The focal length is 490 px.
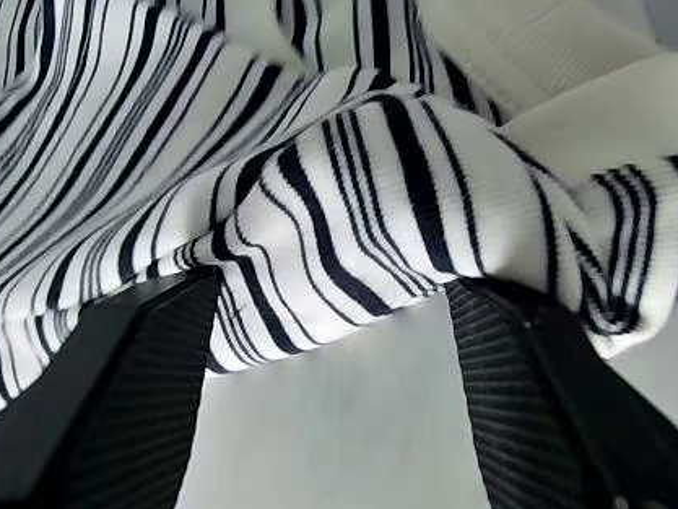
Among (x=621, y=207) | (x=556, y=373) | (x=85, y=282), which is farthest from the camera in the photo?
(x=85, y=282)

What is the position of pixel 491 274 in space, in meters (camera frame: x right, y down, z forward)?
(0.026, 0.003, 0.083)

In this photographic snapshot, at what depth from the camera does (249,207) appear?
108 mm

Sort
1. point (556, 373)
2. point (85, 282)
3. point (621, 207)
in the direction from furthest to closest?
point (85, 282) → point (621, 207) → point (556, 373)

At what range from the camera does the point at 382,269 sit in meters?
0.094

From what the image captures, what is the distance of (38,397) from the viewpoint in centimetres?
6.1

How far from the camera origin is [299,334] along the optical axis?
11.9cm

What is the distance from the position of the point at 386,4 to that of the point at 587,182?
0.078m

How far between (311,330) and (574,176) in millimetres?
66

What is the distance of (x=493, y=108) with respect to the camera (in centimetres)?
12.8

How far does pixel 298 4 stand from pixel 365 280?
3.61 inches

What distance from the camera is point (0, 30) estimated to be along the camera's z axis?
0.181 metres

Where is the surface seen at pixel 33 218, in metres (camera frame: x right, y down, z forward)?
(-0.097, -0.011, 0.158)

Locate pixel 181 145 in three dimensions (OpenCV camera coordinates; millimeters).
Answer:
(-46, -32, 145)

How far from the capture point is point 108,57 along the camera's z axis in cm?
16.0

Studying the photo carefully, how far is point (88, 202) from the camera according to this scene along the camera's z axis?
6.02 inches

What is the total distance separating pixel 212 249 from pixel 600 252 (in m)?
0.081

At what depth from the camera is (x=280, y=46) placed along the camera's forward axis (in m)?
0.143

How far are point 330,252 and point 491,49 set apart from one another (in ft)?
0.243

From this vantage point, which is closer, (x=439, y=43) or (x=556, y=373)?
(x=556, y=373)

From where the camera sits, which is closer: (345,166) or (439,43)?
(345,166)

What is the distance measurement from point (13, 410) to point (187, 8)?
0.443 feet
